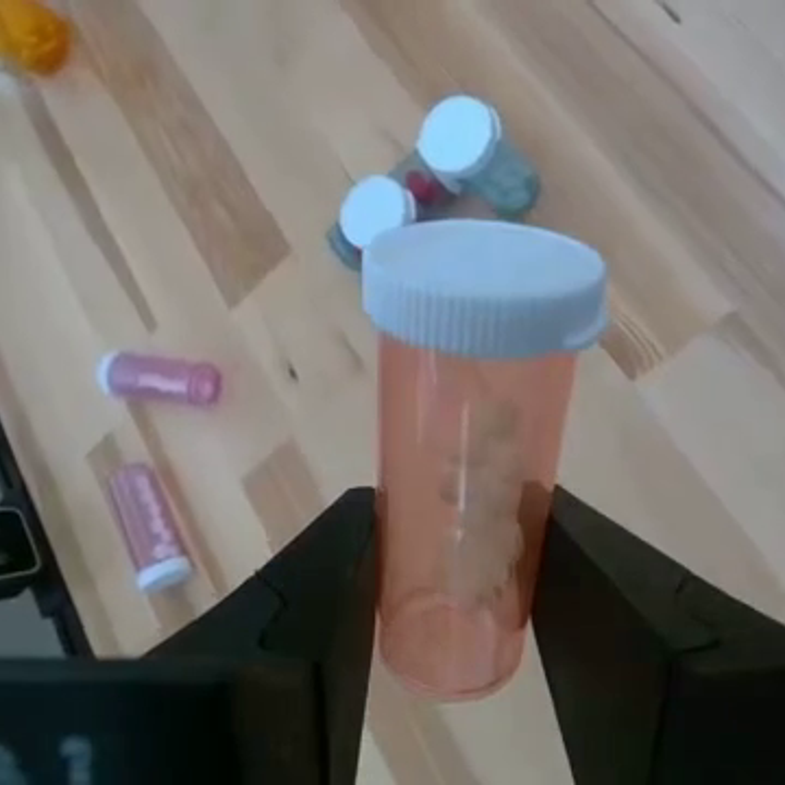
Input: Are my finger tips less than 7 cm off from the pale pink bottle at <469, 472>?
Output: yep
